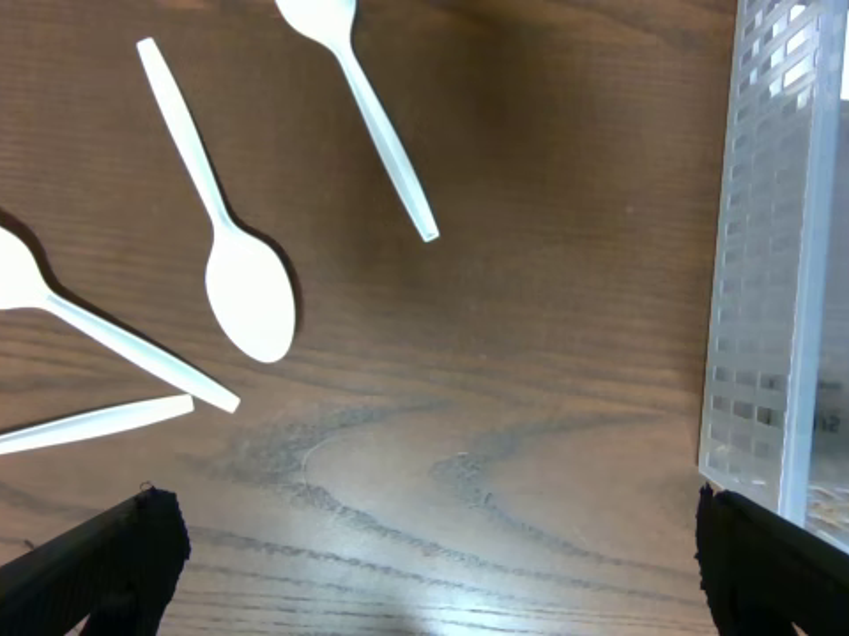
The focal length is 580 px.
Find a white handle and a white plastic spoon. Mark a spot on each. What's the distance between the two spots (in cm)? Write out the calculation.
White handle: at (124, 343), depth ≈ 27.3 cm
White plastic spoon: at (317, 25), depth ≈ 27.9 cm
Difference in the image plane ≈ 18.0 cm
Depth difference = 27.9 − 27.3 = 0.6 cm
Total distance = √(difference in the image plane² + depth difference²) = √(18.0² + 0.6²) = 18.0 cm
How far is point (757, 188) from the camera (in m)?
0.24
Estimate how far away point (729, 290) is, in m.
0.26
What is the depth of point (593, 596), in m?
0.28
